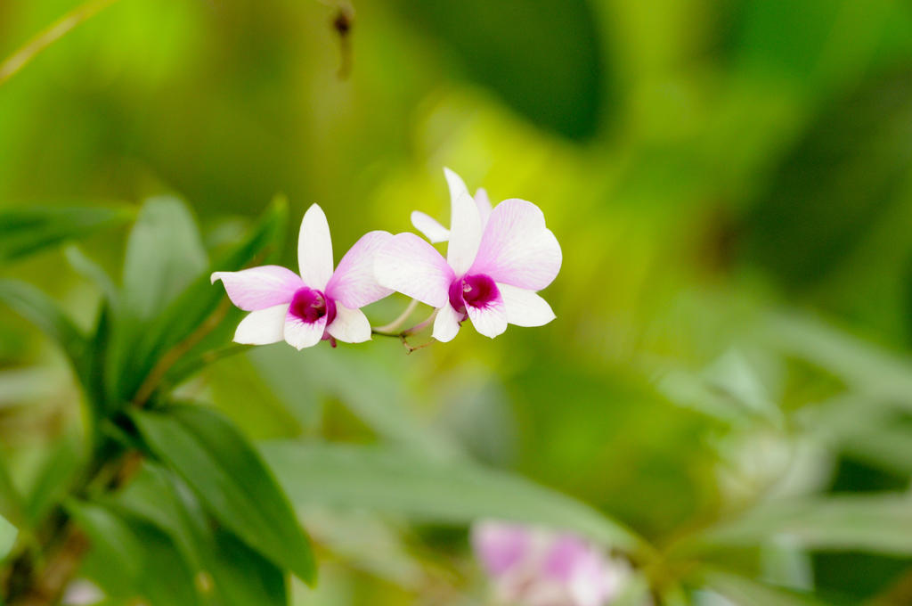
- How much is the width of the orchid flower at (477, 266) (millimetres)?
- About 60 millimeters
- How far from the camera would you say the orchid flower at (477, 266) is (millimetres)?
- About 407 millimeters
